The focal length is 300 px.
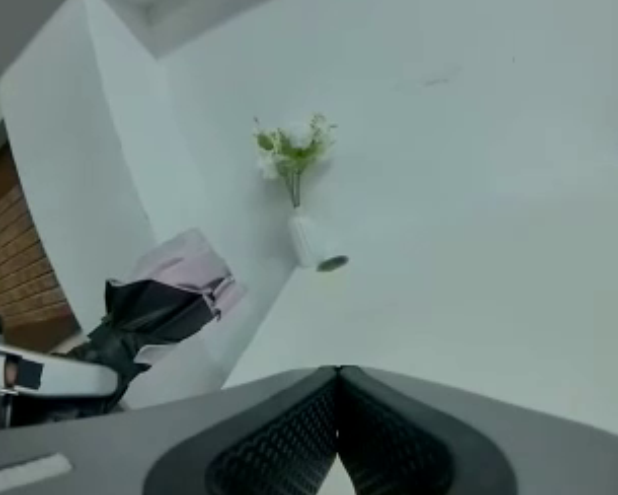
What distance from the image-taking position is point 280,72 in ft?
1.91

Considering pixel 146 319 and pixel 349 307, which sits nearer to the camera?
pixel 146 319

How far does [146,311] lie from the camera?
0.881ft

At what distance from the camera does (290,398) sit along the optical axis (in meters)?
0.09

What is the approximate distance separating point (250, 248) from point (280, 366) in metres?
0.42

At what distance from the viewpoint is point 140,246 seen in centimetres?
56.7

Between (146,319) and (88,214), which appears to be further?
(88,214)

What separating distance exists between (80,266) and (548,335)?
2.816 ft

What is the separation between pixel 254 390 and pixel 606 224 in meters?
0.51

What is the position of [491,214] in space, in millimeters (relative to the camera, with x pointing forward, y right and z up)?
(532, 354, 61)

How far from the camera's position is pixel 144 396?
74.1 centimetres

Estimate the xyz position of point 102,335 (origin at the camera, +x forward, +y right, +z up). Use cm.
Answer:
(24.5, -18.3, -8.0)

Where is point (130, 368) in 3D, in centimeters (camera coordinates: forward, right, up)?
(24.6, -15.7, -10.8)

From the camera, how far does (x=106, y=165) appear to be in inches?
20.79

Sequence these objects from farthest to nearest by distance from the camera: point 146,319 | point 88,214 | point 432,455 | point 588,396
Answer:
point 88,214, point 146,319, point 588,396, point 432,455

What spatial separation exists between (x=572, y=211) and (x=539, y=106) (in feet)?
0.80

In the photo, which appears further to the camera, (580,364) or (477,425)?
(580,364)

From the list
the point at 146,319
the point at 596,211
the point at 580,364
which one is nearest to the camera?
the point at 580,364

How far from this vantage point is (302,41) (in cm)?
54.9

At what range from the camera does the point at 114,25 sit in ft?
1.66

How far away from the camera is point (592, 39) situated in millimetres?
398

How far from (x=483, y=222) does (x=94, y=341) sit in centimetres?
59.2

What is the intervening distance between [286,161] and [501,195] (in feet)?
1.46
